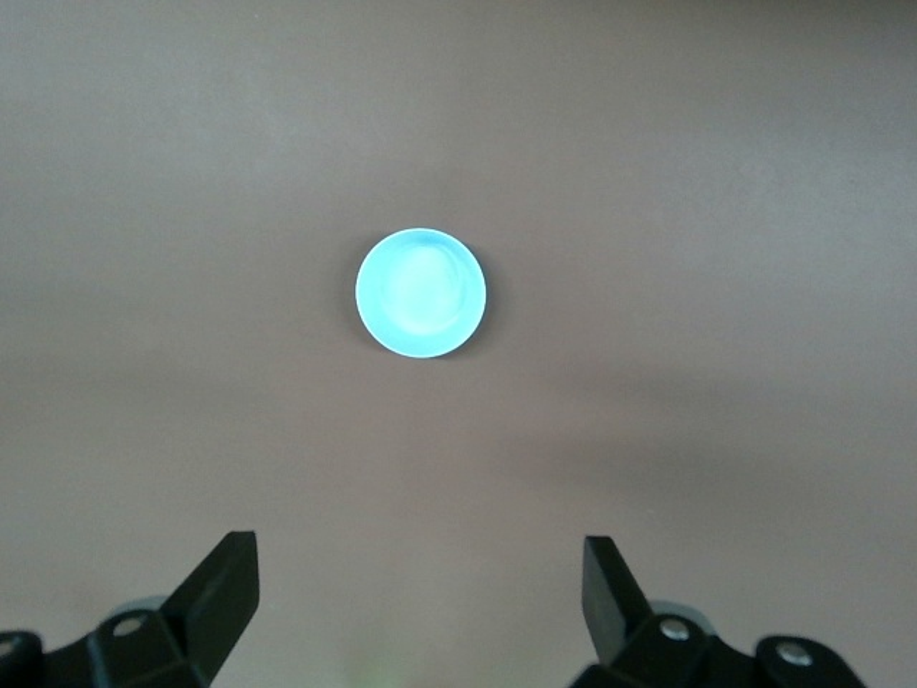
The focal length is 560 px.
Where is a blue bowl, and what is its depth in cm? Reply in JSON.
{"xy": [421, 294], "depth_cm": 54.9}
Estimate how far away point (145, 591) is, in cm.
62.8
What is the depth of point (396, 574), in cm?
62.0
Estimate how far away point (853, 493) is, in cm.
58.9
